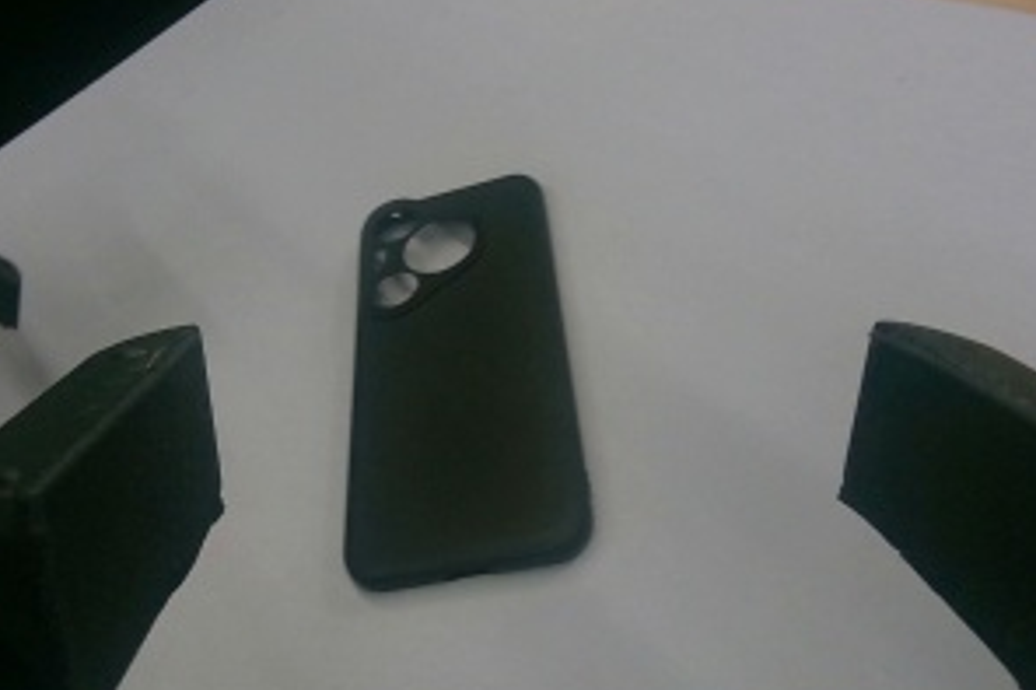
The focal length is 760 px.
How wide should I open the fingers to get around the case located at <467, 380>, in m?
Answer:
0.076
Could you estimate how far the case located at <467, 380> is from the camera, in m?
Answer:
0.257
